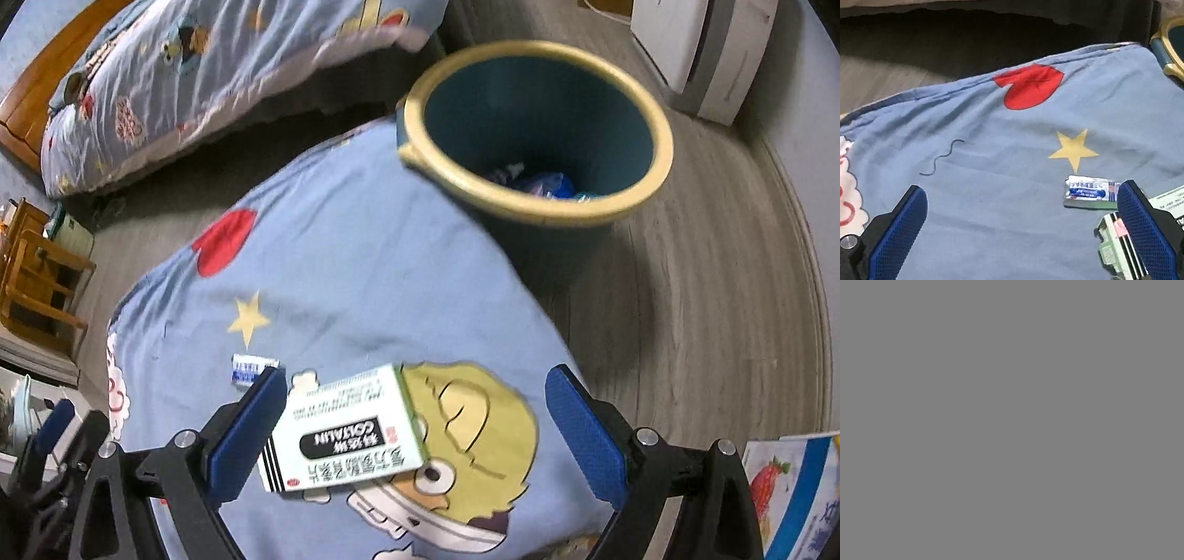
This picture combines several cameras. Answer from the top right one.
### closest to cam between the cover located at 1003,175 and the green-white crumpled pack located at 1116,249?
the green-white crumpled pack

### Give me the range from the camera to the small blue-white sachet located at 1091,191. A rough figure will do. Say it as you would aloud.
ten inches

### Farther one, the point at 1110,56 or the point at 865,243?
the point at 1110,56

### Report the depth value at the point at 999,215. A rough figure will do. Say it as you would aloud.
ten inches

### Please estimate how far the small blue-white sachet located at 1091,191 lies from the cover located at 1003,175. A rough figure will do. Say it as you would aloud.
four inches

